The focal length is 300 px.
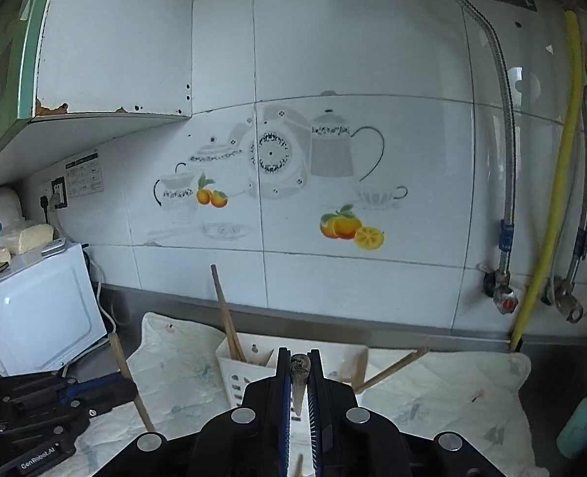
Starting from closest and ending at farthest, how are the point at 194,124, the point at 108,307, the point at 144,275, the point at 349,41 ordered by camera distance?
the point at 349,41 → the point at 194,124 → the point at 144,275 → the point at 108,307

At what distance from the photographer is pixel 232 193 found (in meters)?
0.502

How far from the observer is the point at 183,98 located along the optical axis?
0.456m

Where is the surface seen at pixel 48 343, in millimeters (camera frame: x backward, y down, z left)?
(-461, 201, 534)

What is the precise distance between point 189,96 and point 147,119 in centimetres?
9.6

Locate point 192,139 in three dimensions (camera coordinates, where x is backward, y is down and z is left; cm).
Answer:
(-49.8, -18.0, 17.7)

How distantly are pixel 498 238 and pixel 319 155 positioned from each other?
0.300 m

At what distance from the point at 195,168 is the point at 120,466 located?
51.4cm

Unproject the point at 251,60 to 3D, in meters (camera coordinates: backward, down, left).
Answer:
(-0.430, -0.294, 0.067)

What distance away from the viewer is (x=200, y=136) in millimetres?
492

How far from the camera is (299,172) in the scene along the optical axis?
45.8cm

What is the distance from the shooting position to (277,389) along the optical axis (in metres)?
0.087

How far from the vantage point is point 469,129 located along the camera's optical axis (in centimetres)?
35.9

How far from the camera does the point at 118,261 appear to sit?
646 mm

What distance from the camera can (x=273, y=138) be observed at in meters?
0.456

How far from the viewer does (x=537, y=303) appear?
1.210 ft

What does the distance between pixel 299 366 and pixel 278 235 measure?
1.271 ft

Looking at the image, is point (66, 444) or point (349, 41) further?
point (349, 41)

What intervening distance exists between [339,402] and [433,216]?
388mm

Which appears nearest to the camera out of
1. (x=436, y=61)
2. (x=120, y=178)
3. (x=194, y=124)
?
(x=436, y=61)

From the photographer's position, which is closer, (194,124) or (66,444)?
(66,444)

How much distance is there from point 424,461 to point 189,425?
448 mm

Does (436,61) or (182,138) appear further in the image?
(182,138)
